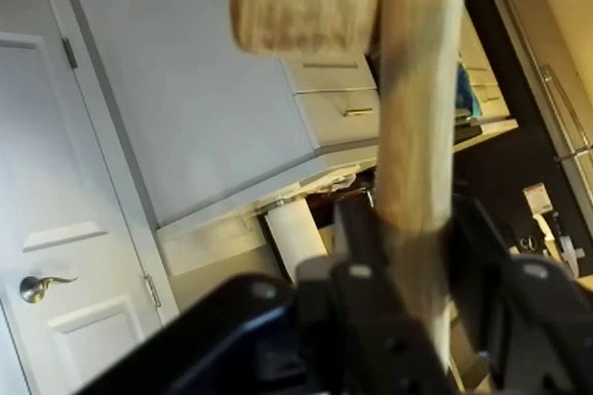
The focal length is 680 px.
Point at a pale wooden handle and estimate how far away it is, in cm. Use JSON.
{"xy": [429, 46], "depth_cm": 14.4}
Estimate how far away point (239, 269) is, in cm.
241.4
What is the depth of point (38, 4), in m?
2.15
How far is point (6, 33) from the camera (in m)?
2.01
